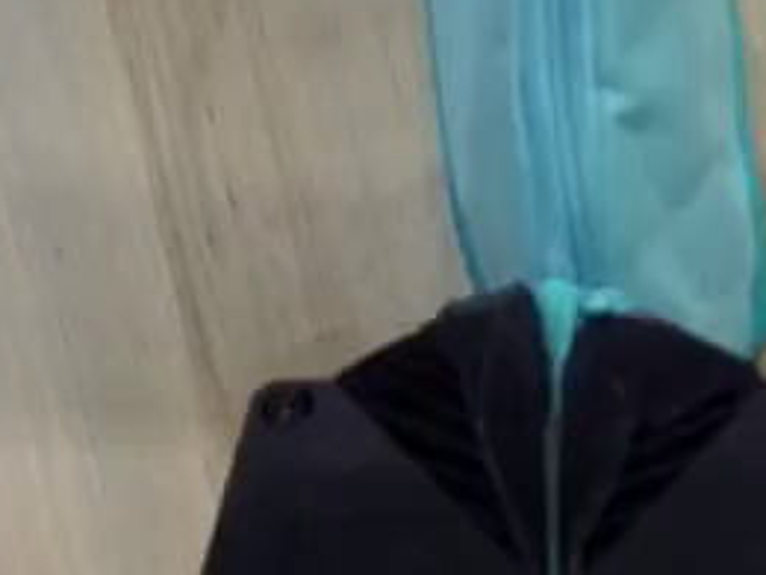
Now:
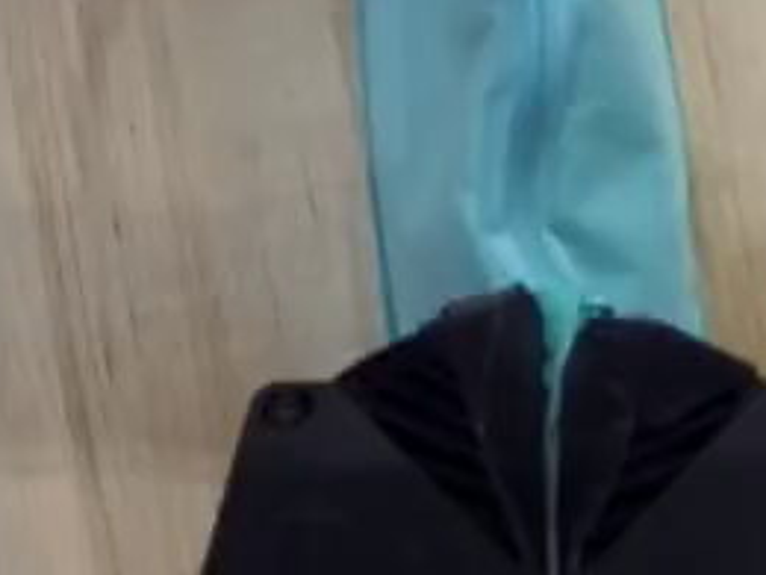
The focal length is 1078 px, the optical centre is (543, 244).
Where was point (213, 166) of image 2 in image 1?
[298, 50]
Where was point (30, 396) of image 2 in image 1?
[143, 280]
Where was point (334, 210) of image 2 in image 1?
[417, 83]
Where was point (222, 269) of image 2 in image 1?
[314, 148]
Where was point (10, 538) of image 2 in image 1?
[134, 414]
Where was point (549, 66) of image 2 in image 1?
moved
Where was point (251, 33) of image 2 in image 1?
out of view
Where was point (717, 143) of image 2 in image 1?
out of view
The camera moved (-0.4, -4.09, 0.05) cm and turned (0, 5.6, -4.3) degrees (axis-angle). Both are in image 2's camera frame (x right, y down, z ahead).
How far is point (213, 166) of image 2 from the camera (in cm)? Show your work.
In image 1: (298, 50)
Lens distortion: small
Corrected for the turn = (298, 50) rotated by (0, -5.6, 4.3) degrees = (200, 22)
Parallax in y = 22 − 166 = -144 px
Pixels from centre = 22 − 244 = -222 px
Depth = (focal length × move down − pixels from centre × move ahead) ÷ parallax = (1078 × (-4.09) − (-222) × 0.05) ÷ (-144) = (-4409.02 − (-11.1)) ÷ (-144) = -4397.92 ÷ (-144) = 30.5 cm
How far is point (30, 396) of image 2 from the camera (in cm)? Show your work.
In image 1: (143, 280)
Lens distortion: small
Corrected for the turn = (143, 280) rotated by (0, -5.6, 4.3) degrees = (17, 246)
Parallax in y = 246 − 396 = -150 px
Pixels from centre = 246 − 244 = 2 px
Depth = (focal length × move down − pixels from centre × move ahead) ÷ parallax = (1078 × (-4.09) − 2 × 0.05) ÷ (-150) = (-4409.02 − 0.1) ÷ (-150) = -4409.12 ÷ (-150) = 29.4 cm
